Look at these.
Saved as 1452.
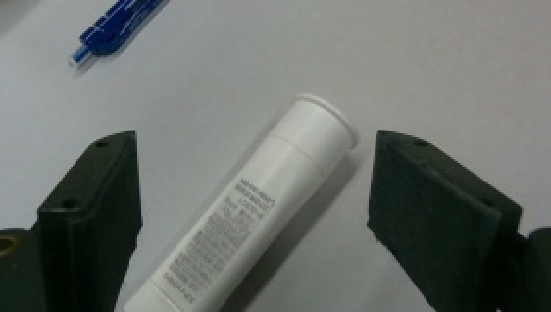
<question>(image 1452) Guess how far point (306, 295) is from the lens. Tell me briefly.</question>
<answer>It's 13.8 cm away.</answer>
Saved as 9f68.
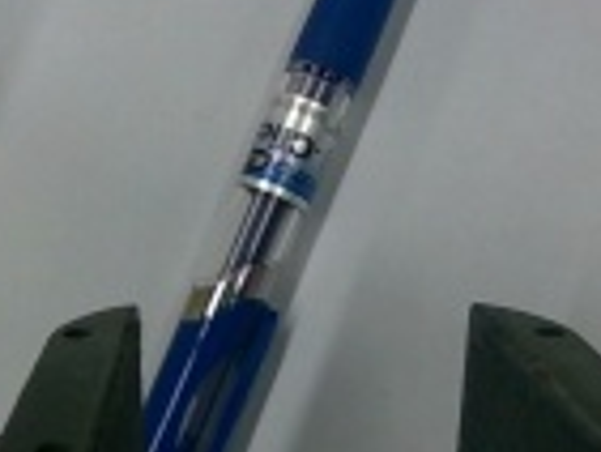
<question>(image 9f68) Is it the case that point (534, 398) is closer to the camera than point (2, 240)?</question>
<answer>Yes.</answer>
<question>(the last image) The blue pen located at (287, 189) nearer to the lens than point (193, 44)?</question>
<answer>Yes.</answer>
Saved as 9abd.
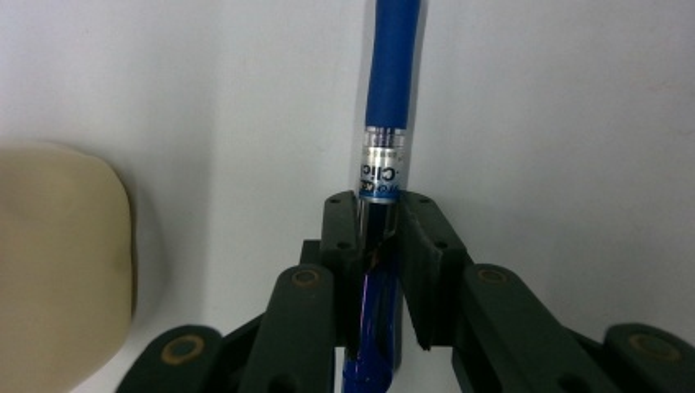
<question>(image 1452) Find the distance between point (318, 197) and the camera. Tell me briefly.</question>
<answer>15.2 cm from the camera.</answer>
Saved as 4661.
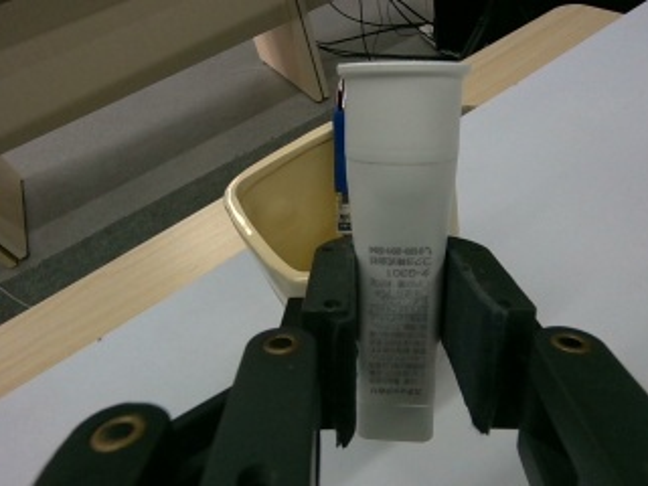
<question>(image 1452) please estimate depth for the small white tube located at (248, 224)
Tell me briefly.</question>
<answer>12.8 cm.</answer>
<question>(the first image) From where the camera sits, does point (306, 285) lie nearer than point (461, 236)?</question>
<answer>No.</answer>
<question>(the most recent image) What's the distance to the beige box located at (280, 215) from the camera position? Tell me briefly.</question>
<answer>Looks like 23.2 cm.</answer>
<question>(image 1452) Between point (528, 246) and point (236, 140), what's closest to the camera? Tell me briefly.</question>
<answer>Point (528, 246) is nearer.</answer>
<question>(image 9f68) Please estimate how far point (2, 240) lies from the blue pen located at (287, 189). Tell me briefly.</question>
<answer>Looks like 5.6 cm.</answer>
